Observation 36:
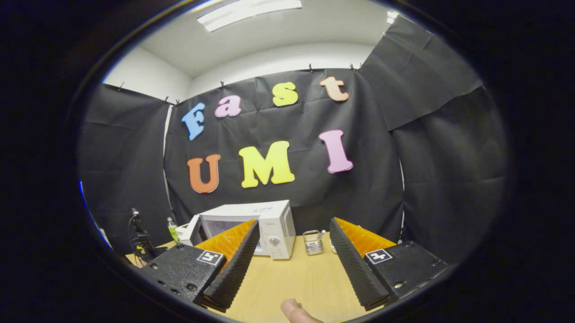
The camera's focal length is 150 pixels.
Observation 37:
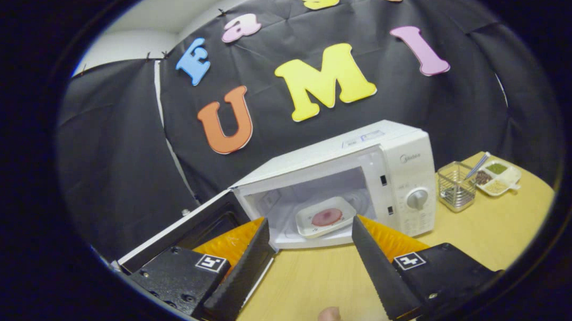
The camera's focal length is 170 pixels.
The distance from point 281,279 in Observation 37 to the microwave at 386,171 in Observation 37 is 14.5 inches.
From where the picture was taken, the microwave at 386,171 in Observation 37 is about 9.5 inches away.
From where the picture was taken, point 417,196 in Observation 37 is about 8.5 inches away.
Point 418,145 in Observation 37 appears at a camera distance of 7.8 inches.
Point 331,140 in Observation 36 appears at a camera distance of 34.4 inches.
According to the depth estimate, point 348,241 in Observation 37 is 13.4 inches from the camera.
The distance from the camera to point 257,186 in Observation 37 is 13.8 inches.
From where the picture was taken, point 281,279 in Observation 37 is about 12.6 inches away.
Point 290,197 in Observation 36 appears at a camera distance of 33.9 inches.
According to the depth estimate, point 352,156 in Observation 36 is 33.2 inches from the camera.
